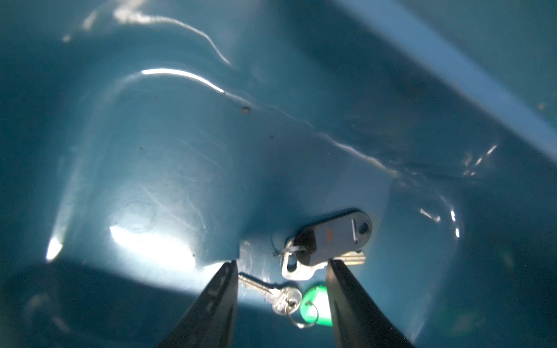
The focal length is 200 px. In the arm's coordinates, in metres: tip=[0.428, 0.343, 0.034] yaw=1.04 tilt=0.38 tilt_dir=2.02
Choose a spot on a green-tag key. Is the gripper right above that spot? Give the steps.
Green-tag key: pixel (314, 300)
Going straight down, the gripper lands at: (280, 261)
Error right in the picture ≈ 0.021 m
Error up in the picture ≈ -0.028 m
Picture right, in the arm's axes = (cos(yaw), sin(yaw)) = (cos(1.04), sin(1.04)) = (0.506, 0.862)
Picture up, in the arm's axes = (-sin(yaw), cos(yaw)) = (-0.862, 0.506)
Move = error right × picture right + error up × picture up = 0.021 × (0.506, 0.862) + (-0.028) × (-0.862, 0.506) = (0.035, 0.004) m
Target = tip + move = (0.428, 0.343) + (0.035, 0.004) = (0.463, 0.347) m
Distance to move = √(0.035² + 0.004²) = 0.035 m
Lined up (within 0.02 m)? 0.035 ≥ 0.02, so no
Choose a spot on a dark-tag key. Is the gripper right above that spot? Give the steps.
Dark-tag key: pixel (334, 232)
Going straight down, the gripper lands at: (280, 261)
Error right in the picture ≈ 0.030 m
Error up in the picture ≈ 0.014 m
Picture right, in the arm's axes = (cos(yaw), sin(yaw)) = (cos(1.04), sin(1.04)) = (0.506, 0.862)
Picture up, in the arm's axes = (-sin(yaw), cos(yaw)) = (-0.862, 0.506)
Move = error right × picture right + error up × picture up = 0.030 × (0.506, 0.862) + 0.014 × (-0.862, 0.506) = (0.003, 0.033) m
Target = tip + move = (0.428, 0.343) + (0.003, 0.033) = (0.431, 0.376) m
Distance to move = √(0.003² + 0.033²) = 0.033 m
Lined up (within 0.02 m)? 0.033 ≥ 0.02, so no
